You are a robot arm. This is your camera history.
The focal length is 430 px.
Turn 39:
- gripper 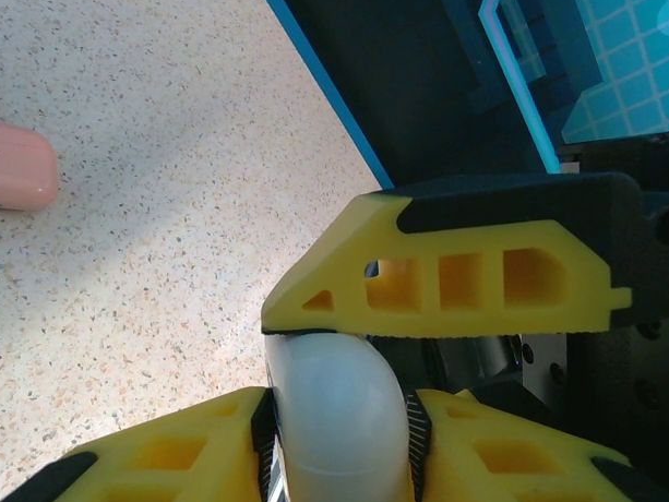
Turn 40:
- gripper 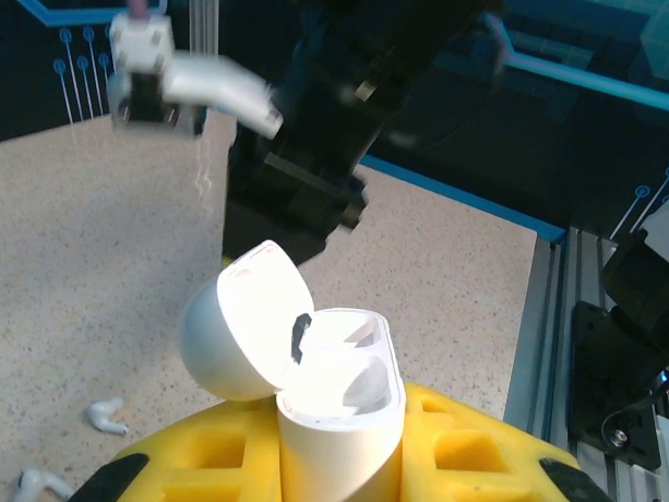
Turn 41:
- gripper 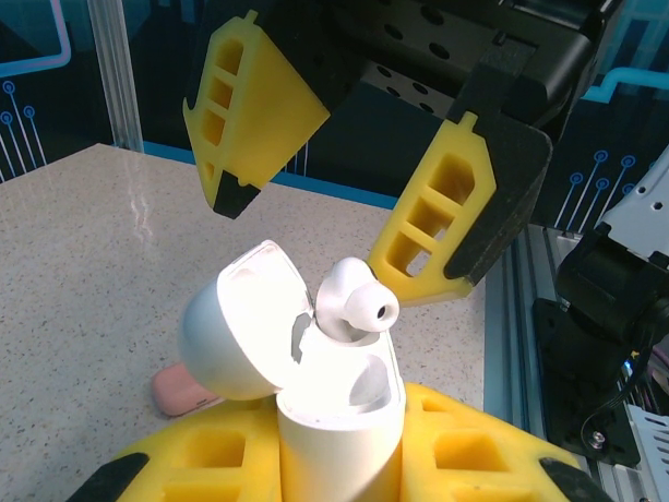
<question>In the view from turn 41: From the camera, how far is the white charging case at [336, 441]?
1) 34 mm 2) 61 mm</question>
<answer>2</answer>
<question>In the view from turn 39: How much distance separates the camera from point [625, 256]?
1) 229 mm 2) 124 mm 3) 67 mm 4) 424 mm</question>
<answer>3</answer>
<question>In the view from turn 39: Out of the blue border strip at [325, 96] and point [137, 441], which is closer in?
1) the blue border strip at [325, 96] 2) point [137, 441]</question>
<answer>2</answer>
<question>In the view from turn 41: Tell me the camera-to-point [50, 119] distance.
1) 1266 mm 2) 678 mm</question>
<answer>2</answer>
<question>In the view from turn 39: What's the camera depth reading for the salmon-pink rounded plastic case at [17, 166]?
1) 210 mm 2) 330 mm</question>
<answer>1</answer>
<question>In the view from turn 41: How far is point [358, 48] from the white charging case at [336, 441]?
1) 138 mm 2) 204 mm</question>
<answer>1</answer>
